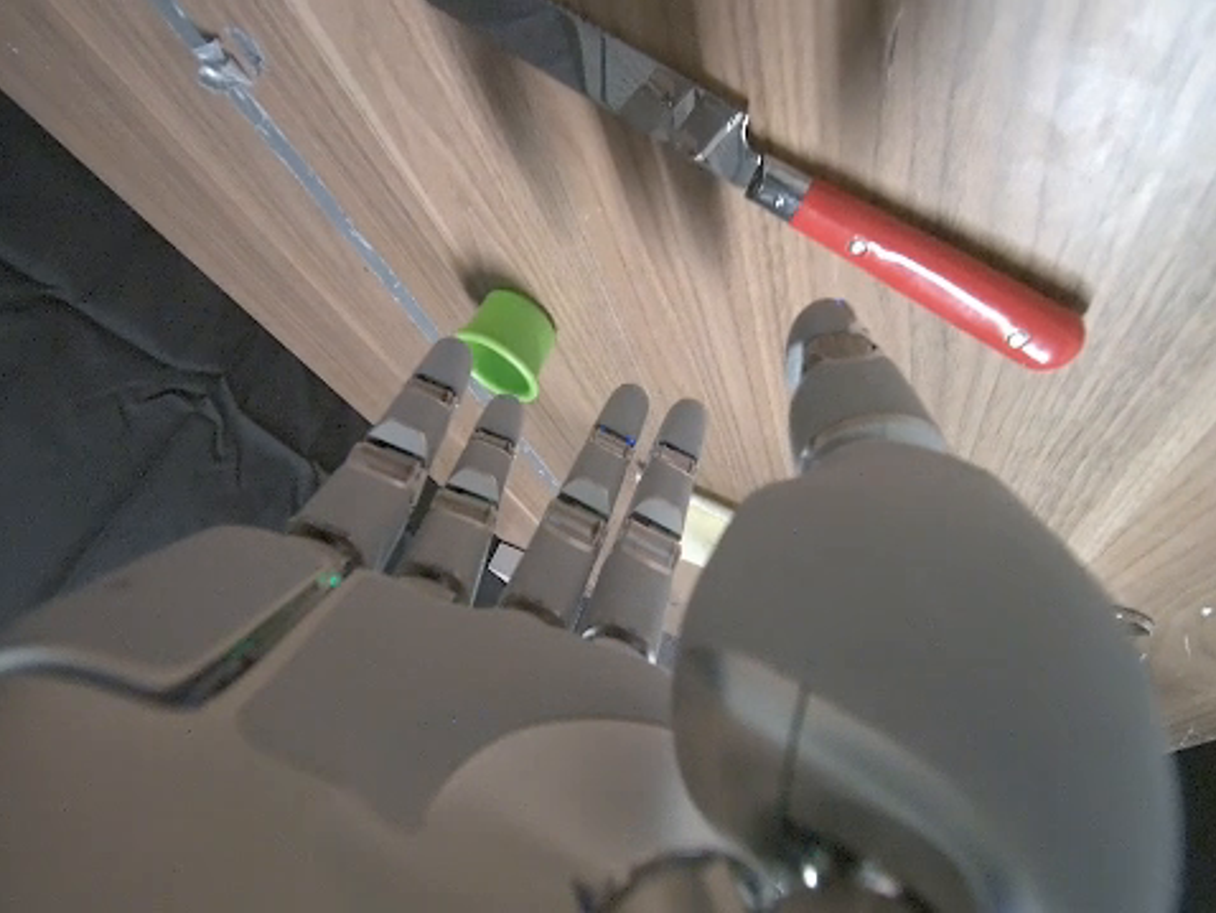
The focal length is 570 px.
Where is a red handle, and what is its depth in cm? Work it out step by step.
Location: (973, 293)
Opposite edges: (804, 196), (1074, 354)
Apparent span = √((1074 - 804)² + (354 - 196)²) = 313 px
Real span ≈ 8.8 cm
Depth = focal length · real span / apparent span = 570 · 8.8 / 313 = 16.0 cm
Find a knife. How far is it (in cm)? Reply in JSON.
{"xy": [667, 108], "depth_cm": 16.6}
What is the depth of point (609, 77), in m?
0.168
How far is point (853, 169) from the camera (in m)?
0.159
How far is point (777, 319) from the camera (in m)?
0.221
